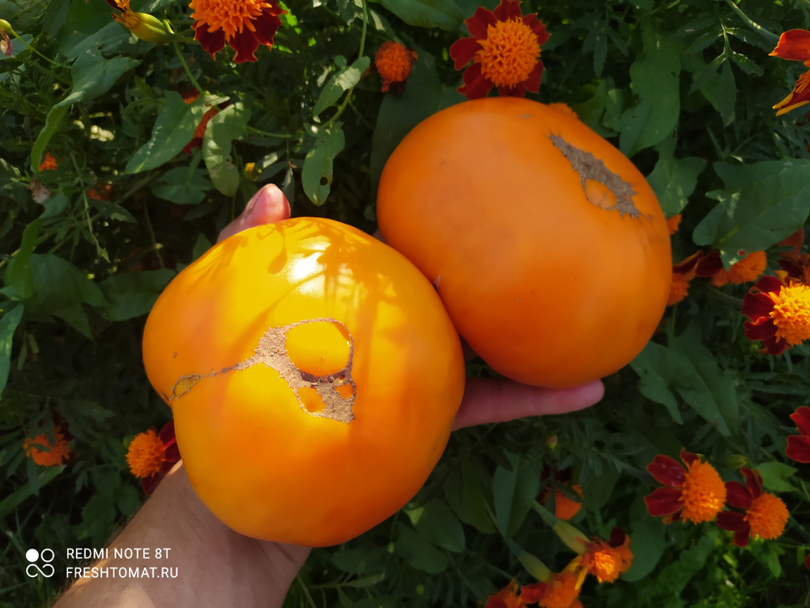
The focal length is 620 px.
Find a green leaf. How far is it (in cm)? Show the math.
Pixel: (653, 93)
Endpoints: (632, 155), (664, 35)
Apparent span = sqrt((664 - 632)^2 + (155 - 35)^2) = 124 px
Physical span ≈ 6.2 cm
Distance = focal length * physical span / apparent span = 620 * 6.2 / 124 = 31.0 cm
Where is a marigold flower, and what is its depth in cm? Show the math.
Pixel: (685, 489)
Endpoints: (647, 470), (725, 501)
Apparent span = sqrt((725 - 647)^2 + (501 - 470)^2) = 84 px
Physical span ≈ 4.6 cm
Distance = focal length * physical span / apparent span = 620 * 4.6 / 84 = 34.0 cm
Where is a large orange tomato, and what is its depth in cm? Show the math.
Pixel: (304, 378)
Endpoints: (253, 228), (357, 534)
Apparent span = sqrt((357 - 253)^2 + (534 - 228)^2) = 323 px
Physical span ≈ 12.4 cm
Distance = focal length * physical span / apparent span = 620 * 12.4 / 323 = 23.8 cm
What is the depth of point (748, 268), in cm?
32.3
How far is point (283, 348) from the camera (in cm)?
23.4
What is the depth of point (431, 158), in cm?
27.7
